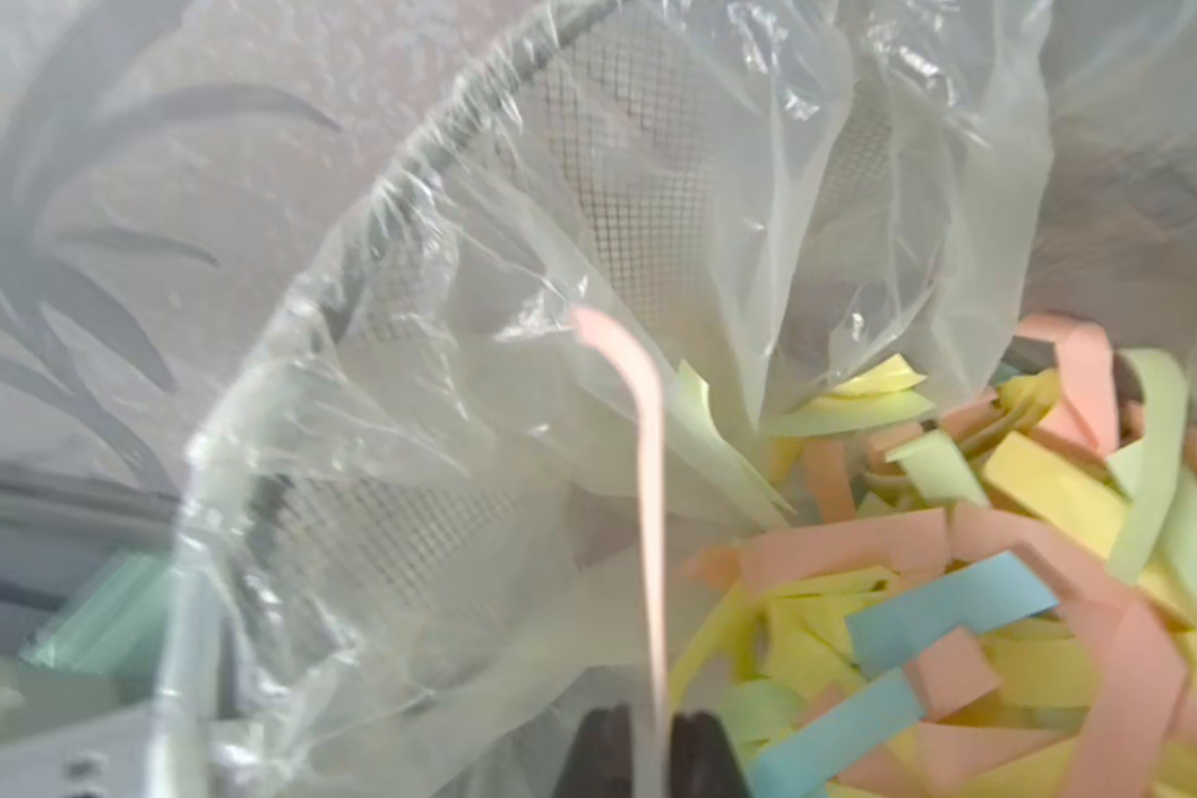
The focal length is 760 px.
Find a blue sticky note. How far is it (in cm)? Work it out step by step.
Position in the image: (990, 594)
Opposite edges: (853, 647), (1038, 576)
Apparent size = sqrt((1038 - 853)^2 + (647 - 576)^2) = 198 px
True size ≈ 6.5 cm
Distance from the camera = focal length * true size / apparent size = 760 * 6.5 / 198 = 24.9 cm
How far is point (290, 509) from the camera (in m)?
0.17
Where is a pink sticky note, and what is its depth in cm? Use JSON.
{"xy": [1148, 675], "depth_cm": 22.9}
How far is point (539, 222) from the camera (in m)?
0.18
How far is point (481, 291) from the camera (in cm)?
18.5
